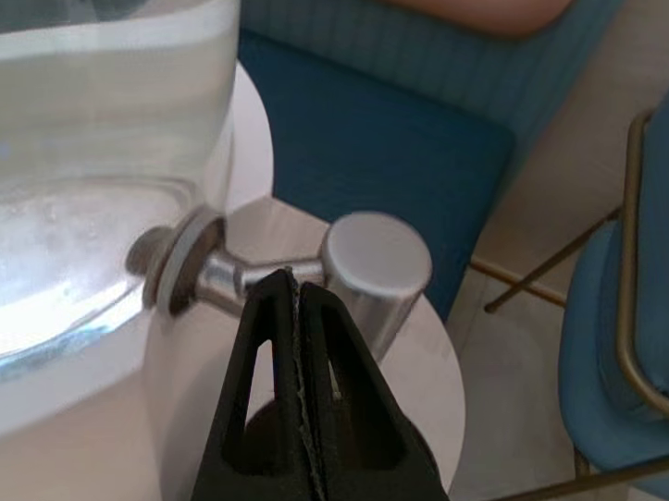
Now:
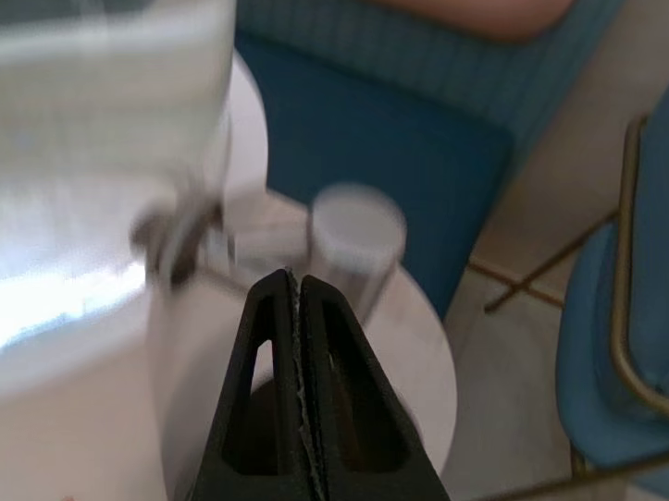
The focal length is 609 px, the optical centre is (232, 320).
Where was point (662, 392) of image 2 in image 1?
out of view
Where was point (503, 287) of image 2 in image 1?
[504, 285]
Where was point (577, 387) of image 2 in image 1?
[581, 389]
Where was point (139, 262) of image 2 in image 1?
[136, 284]
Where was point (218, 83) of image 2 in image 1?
[221, 89]
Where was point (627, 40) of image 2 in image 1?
[630, 36]
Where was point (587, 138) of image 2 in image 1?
[588, 135]
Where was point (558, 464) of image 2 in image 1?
[561, 466]
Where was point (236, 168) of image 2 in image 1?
[239, 179]
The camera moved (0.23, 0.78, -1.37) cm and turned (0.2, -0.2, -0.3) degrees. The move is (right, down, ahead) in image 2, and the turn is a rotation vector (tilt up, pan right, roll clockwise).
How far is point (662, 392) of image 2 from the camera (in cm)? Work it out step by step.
Match in image 1: out of view, so can't triangulate
Depth by eye ≈ 64.2 cm
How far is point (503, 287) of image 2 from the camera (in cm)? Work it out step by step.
Match in image 1: (504, 285)
Lens distortion: small
Corrected for the turn = (504, 285) rotated by (-0.2, 0.2, 0.3) degrees = (507, 289)
Shift in x = 507 - 503 = 4 px, too small to triangulate
Depth by eye ≈ 142.2 cm
